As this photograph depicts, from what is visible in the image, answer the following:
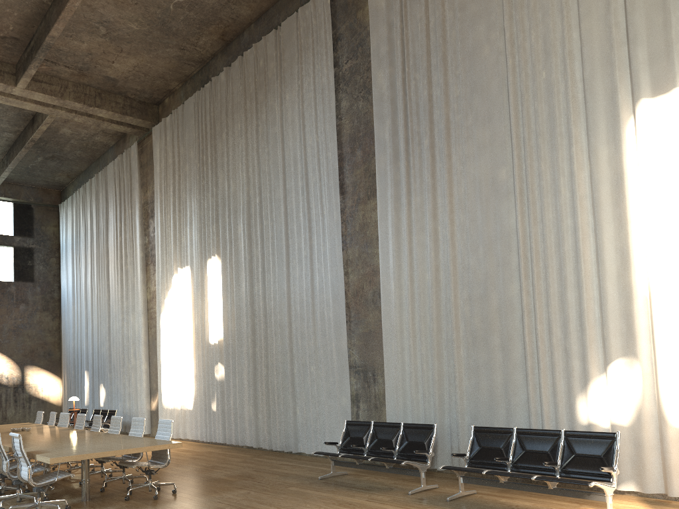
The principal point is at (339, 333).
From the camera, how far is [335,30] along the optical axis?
1076cm

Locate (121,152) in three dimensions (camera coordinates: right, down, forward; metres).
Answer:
(-6.97, -5.78, 18.60)

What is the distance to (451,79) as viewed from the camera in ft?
28.0

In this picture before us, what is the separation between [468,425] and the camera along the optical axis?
827 cm

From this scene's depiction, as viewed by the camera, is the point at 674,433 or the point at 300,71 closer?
the point at 674,433

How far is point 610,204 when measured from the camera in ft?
22.2

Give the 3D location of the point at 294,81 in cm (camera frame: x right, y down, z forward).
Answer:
(-88, -494, 1141)

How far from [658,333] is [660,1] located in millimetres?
3649

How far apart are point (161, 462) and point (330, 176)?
5.77 meters

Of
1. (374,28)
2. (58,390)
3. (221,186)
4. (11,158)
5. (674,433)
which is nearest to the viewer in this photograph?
(674,433)

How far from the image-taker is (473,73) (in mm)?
8229

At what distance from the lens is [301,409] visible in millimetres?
11186

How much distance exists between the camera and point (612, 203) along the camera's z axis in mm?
6768

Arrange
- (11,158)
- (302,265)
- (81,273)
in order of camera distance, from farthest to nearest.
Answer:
(81,273), (11,158), (302,265)

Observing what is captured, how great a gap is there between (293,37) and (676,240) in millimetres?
8422

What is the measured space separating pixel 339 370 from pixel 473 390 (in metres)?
2.84

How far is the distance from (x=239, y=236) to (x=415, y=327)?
18.2 ft

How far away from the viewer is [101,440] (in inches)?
327

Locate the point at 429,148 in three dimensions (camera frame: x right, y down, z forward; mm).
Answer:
(1353, -2780, 8776)

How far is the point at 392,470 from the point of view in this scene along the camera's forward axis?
25.9 feet

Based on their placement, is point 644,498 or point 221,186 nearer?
point 644,498

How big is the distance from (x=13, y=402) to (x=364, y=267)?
58.2 feet

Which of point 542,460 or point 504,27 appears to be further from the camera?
point 504,27
